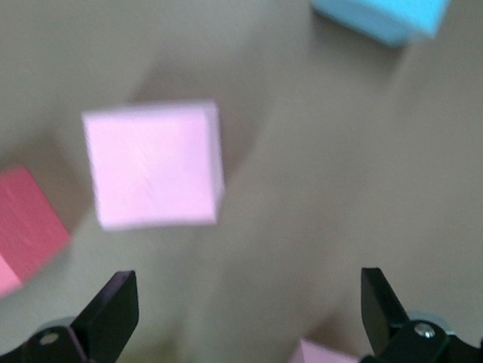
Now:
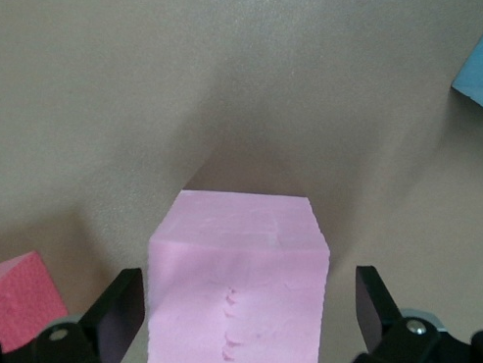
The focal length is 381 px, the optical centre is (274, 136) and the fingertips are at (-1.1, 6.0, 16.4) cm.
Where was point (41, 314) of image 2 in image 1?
[32, 206]
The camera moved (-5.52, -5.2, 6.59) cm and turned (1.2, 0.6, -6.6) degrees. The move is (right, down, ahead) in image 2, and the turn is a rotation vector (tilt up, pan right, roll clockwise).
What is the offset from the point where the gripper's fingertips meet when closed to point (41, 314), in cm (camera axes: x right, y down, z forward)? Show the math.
Match in image 1: (32, 206)
Lens distortion: small
Without the rotation = (32, 206) rotated by (-1.2, -0.6, 6.6) degrees = (19, 186)
Disparity in y = 186 - 314 = -128 px
Pixels from centre = 186 - 136 = 50 px
Depth = (focal length * move down - pixels from centre * move ahead) / disparity = (381 * (-5.2) - 50 * 6.59) / (-128) = (-1981.2 - 329.5) / (-128) = -2310.7 / (-128) = 18.1 cm
Right of the camera: about -11.3 cm
Down from the camera: about 8.5 cm
Offset = (right, down, depth) - fingertips = (-11.3, 8.5, 18.1) - (-1.1, 6.0, 16.4) = (-10.2, 2.5, 1.7) cm
Between the fingers? no
